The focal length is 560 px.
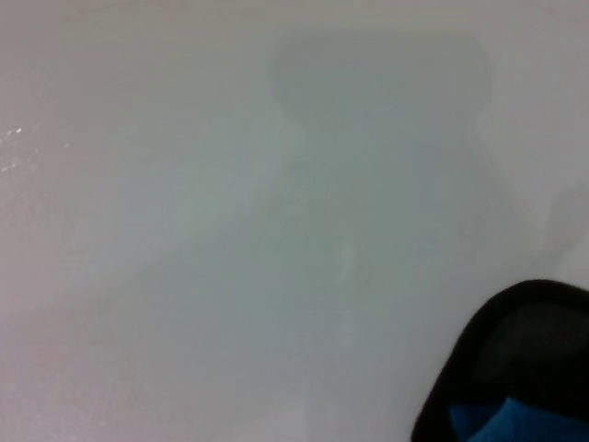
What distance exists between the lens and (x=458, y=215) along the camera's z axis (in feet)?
0.846

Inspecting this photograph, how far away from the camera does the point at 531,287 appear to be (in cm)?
24.8

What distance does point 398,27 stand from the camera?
0.947 ft

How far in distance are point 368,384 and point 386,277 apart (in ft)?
0.153

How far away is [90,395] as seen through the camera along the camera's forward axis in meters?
0.231

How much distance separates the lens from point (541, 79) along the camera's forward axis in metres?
0.278

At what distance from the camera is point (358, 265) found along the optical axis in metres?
0.250

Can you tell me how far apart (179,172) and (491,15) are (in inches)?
7.04

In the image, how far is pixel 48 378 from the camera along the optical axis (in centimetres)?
23.2

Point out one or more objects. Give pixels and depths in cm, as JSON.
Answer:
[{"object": "rag", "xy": [515, 369], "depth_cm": 23.3}]

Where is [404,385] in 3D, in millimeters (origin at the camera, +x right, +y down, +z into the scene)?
(44, 69, 236)

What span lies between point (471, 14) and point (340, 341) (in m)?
0.181

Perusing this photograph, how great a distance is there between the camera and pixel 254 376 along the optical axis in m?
0.235

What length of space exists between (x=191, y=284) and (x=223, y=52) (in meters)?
0.121

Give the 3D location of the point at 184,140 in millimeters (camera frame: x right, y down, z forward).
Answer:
(-55, -39, 266)
